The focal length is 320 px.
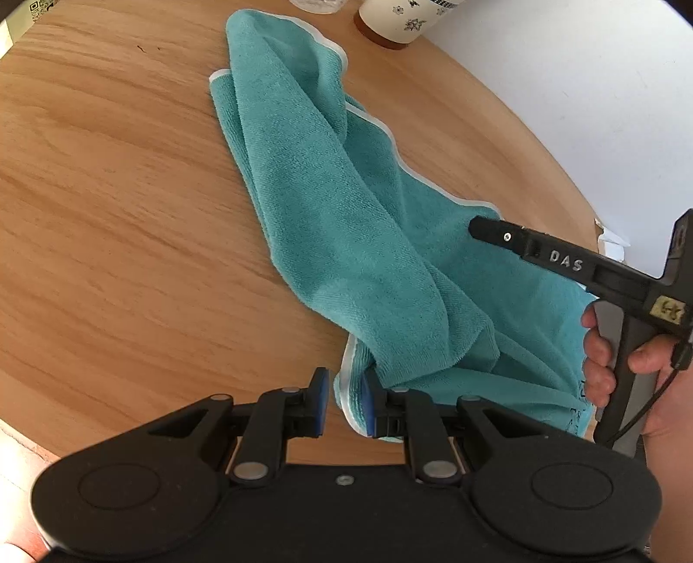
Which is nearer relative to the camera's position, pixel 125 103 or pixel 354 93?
pixel 125 103

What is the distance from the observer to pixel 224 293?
172 millimetres

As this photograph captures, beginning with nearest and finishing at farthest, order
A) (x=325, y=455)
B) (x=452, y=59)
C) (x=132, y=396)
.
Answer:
(x=132, y=396) < (x=325, y=455) < (x=452, y=59)

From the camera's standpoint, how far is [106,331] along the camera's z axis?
0.138 metres

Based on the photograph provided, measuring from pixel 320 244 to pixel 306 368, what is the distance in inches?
2.91

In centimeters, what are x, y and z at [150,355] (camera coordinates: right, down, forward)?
(-10.9, 3.4, 14.9)

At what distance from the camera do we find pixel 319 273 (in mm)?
177

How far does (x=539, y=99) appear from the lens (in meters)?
0.277

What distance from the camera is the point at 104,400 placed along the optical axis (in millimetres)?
133

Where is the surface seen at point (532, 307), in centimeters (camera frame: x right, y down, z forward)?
(17.4, 1.3, 27.3)

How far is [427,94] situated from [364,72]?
0.228 feet

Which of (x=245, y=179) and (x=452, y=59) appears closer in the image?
(x=245, y=179)

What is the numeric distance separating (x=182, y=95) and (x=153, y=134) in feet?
0.119

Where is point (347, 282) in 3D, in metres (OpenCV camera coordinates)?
(-0.002, -0.006, 0.176)

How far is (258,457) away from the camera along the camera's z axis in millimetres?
61

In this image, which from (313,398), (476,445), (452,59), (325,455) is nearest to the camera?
(476,445)

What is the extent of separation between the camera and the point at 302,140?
0.521 feet

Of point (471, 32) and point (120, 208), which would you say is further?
point (471, 32)

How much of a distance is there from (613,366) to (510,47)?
0.314 m

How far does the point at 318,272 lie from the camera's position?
0.177 meters

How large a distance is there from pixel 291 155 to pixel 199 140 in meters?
0.071

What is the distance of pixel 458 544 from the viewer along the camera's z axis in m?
0.038

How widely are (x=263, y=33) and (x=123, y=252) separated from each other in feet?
0.595
